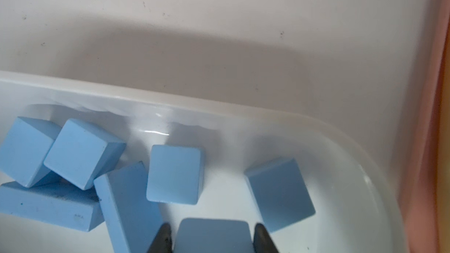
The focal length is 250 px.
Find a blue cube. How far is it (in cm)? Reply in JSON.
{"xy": [276, 182], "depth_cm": 14.1}
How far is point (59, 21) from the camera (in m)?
0.198
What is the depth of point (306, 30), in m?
0.187
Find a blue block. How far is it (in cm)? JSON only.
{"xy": [132, 214], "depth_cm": 14.6}
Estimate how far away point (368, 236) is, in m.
0.115
